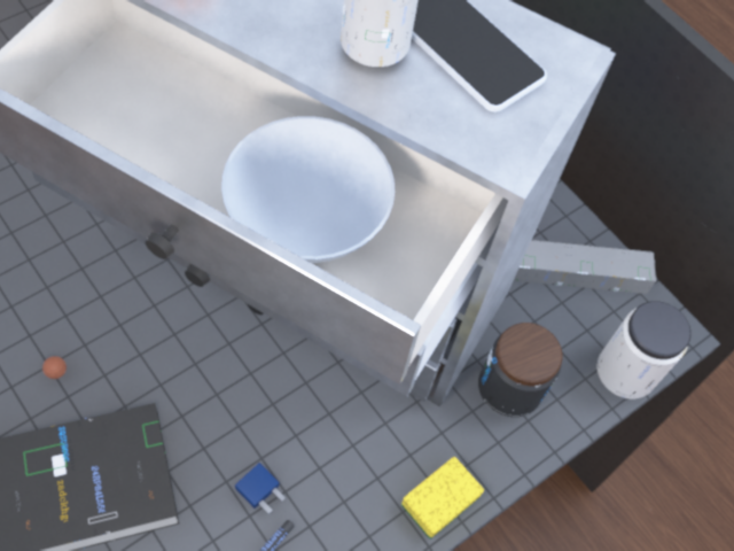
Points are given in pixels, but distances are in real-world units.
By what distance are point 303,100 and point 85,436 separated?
50.6cm

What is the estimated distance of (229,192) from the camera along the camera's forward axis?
2.976 feet

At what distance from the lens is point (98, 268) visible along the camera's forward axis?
1324mm

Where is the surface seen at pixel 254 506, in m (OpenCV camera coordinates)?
(-0.138, 0.283, 1.169)

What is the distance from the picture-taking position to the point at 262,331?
51.13 inches

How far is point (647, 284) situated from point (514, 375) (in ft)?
1.00

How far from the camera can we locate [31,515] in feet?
3.66

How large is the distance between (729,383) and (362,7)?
174.9cm

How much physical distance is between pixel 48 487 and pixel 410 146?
0.62 meters

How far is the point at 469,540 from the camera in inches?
80.21

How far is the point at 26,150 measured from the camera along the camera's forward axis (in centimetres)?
91.7

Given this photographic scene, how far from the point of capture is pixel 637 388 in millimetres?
1260

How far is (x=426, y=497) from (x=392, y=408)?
0.14 m

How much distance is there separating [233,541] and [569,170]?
0.82 m

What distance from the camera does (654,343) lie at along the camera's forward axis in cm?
118.3

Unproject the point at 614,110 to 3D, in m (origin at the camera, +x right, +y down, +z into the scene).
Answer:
(0.364, -0.243, 1.414)

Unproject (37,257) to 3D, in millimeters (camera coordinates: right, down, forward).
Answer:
(-459, -25, 1324)

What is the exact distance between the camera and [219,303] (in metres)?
1.31
